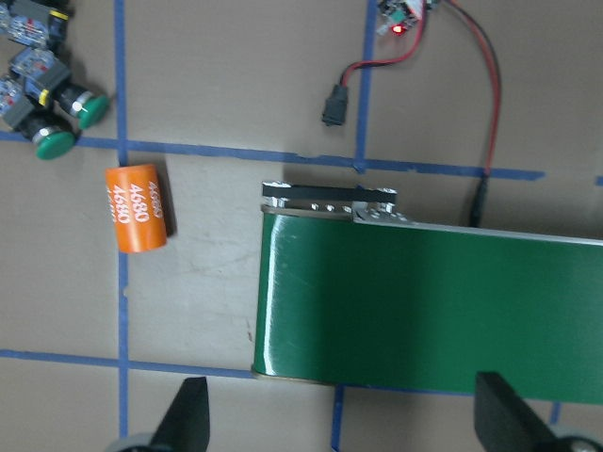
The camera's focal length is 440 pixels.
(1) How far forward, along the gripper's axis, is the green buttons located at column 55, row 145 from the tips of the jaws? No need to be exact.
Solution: roughly 272 mm
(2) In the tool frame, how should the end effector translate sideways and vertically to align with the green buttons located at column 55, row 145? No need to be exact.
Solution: 255 mm to the left, 107 mm up
